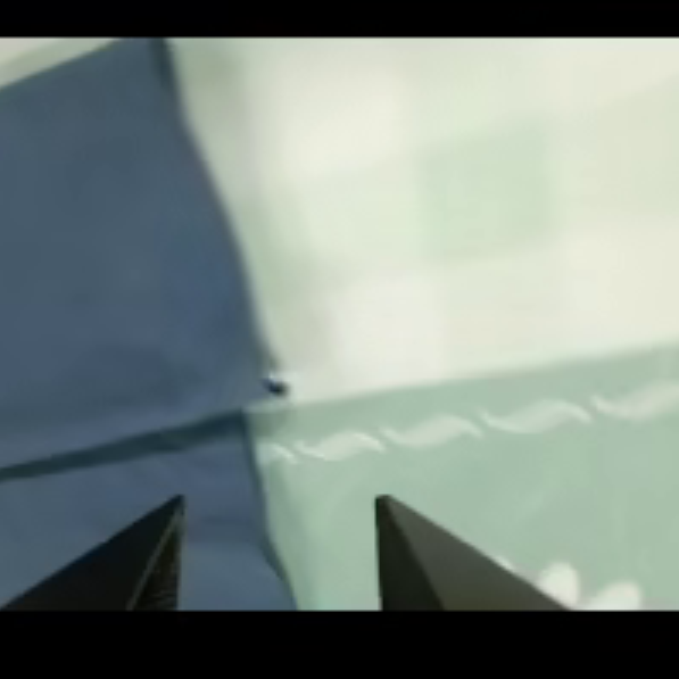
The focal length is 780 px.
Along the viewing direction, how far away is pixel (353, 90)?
265 millimeters
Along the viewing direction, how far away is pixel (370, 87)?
264 millimeters
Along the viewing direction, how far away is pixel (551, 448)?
288 millimeters
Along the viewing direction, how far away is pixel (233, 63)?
272 millimeters
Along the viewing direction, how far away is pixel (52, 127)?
300 millimeters
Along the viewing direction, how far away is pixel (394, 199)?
274 millimeters
